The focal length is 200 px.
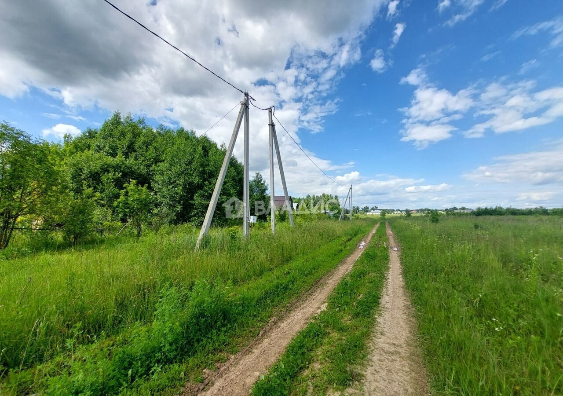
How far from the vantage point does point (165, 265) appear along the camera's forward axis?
495 cm

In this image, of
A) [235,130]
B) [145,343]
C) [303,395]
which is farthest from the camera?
[235,130]

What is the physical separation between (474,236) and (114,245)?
1515 cm

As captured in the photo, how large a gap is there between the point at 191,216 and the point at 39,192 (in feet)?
35.0

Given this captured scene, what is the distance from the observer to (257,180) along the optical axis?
1087 inches

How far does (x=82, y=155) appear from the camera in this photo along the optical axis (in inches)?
566

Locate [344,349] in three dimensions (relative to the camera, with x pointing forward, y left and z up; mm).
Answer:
(2781, -890, -2151)

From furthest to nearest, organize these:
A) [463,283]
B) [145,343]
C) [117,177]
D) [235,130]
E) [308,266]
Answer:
[117,177], [235,130], [308,266], [463,283], [145,343]

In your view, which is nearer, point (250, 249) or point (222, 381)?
point (222, 381)

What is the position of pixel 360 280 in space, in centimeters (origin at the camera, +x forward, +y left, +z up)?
(545, -221, -228)

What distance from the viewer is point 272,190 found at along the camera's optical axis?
10.8 meters

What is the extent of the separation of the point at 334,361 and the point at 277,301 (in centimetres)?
182

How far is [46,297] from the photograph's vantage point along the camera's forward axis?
318cm

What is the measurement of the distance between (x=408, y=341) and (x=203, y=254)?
17.7ft

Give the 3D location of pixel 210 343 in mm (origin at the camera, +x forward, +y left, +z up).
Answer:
(2908, 1054, -2164)

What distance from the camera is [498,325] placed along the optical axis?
3.00 m

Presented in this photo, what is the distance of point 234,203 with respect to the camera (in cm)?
1903

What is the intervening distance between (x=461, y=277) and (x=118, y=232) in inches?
523

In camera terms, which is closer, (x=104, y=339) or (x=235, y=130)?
(x=104, y=339)

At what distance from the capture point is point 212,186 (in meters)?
17.7

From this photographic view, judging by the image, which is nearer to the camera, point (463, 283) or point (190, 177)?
point (463, 283)

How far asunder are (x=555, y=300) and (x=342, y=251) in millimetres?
6041

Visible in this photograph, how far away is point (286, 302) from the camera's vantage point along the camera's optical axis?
422 cm
